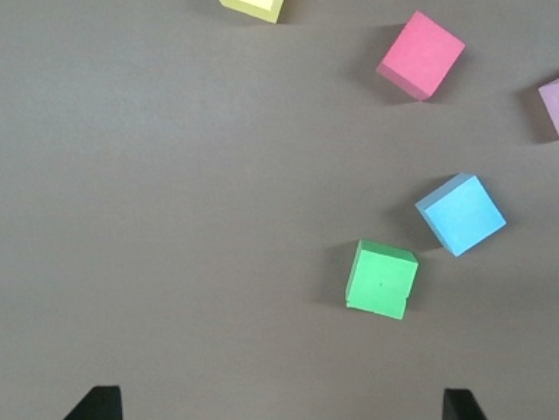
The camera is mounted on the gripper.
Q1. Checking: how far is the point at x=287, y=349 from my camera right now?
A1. Estimated at 62.9 centimeters.

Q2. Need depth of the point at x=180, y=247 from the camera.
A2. About 62.6 centimeters from the camera.

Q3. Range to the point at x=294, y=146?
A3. It's 60.2 centimeters away.

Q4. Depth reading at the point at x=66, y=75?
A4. About 61.5 centimeters from the camera.

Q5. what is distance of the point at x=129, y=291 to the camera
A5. The depth is 63.7 centimeters.

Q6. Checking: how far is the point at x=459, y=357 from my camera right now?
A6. Roughly 61.3 centimeters.

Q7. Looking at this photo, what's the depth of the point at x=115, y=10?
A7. Roughly 60.2 centimeters from the viewpoint.

